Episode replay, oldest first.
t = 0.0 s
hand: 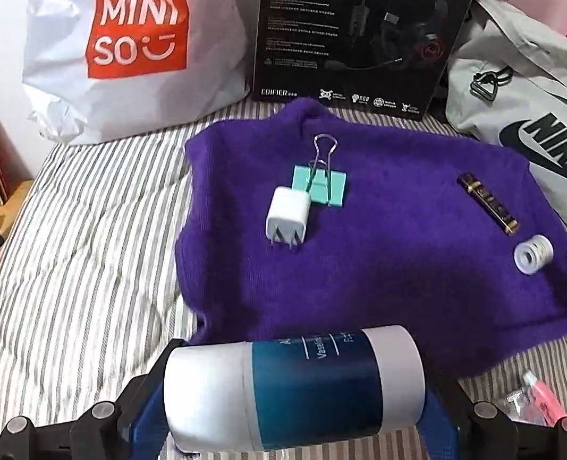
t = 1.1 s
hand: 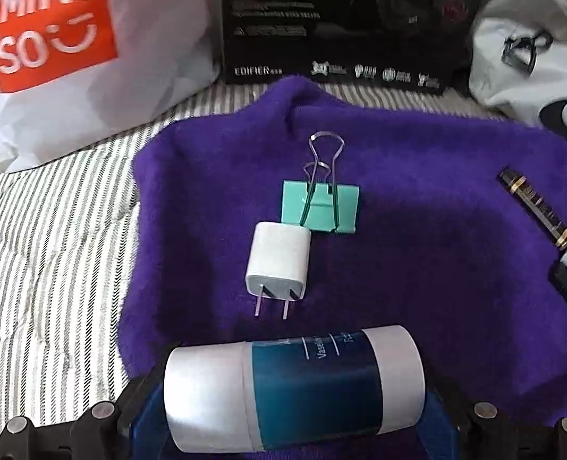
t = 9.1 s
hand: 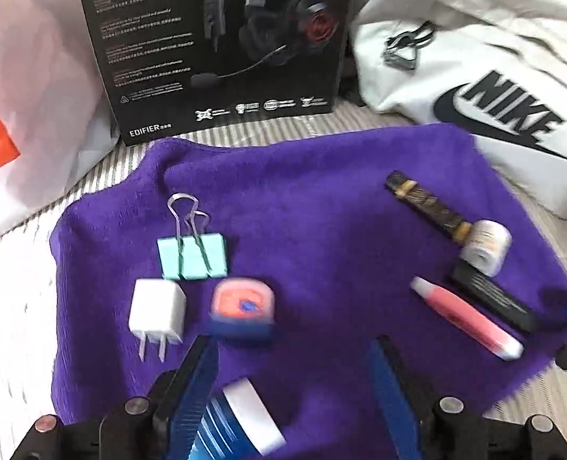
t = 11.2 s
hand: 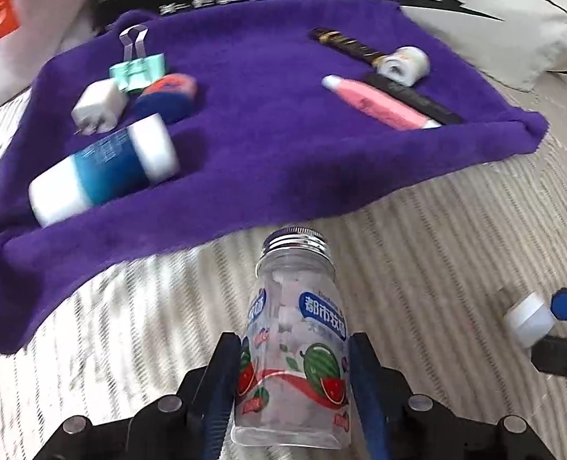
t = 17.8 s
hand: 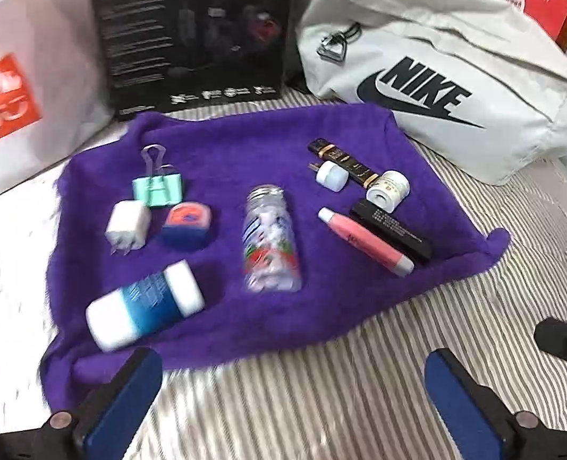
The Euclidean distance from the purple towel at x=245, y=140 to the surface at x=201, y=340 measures 208 millimetres.
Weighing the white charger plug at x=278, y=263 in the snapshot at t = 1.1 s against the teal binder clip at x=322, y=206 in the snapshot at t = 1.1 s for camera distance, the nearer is the white charger plug.
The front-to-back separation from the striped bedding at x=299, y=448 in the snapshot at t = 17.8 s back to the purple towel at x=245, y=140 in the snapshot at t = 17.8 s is 144 millimetres.
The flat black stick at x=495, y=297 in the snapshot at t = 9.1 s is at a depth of 188 millimetres.
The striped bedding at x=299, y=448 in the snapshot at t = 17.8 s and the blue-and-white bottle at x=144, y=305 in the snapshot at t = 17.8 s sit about 136 millimetres from each other.
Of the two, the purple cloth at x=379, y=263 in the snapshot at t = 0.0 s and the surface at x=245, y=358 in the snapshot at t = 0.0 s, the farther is the purple cloth at x=379, y=263 in the snapshot at t = 0.0 s.
